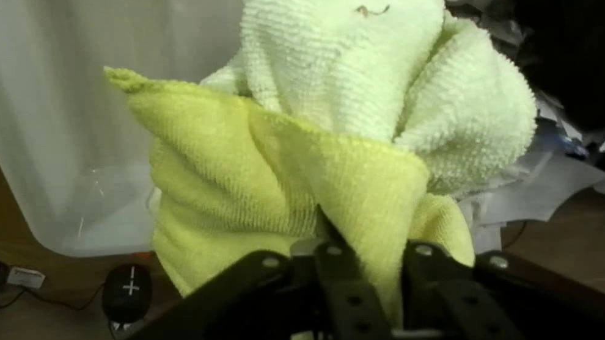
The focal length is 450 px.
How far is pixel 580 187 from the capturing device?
0.912 m

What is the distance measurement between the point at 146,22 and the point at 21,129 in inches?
5.06

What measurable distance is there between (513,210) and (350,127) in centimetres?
91.7

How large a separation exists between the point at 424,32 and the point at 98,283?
0.919 metres

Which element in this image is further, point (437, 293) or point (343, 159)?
point (343, 159)

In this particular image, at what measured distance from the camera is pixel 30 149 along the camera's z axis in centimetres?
33.9

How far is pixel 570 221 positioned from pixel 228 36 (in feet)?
3.188

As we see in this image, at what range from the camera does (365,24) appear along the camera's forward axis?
0.458 feet

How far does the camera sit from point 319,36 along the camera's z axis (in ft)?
0.447

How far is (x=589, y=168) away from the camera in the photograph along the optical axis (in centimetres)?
86.6

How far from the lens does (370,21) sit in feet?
0.460

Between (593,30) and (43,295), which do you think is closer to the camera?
(593,30)

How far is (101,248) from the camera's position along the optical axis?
15.19 inches

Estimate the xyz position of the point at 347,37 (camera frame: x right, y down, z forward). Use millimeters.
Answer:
(13, -40, 137)

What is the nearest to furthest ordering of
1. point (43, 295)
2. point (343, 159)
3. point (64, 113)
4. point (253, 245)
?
point (343, 159) < point (253, 245) < point (64, 113) < point (43, 295)

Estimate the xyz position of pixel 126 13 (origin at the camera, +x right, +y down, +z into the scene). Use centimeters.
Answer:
(-14.0, -12.6, 35.0)

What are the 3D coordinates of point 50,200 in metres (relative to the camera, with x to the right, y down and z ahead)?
(-0.213, 0.026, 0.367)

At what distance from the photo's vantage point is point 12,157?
32.6 centimetres

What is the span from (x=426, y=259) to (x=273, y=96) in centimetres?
6.9

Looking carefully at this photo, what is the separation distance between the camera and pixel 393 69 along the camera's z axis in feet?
0.458

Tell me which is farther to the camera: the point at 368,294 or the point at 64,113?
the point at 64,113

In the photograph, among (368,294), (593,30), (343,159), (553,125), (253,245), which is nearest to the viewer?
(368,294)

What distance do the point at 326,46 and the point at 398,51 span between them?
0.023 meters
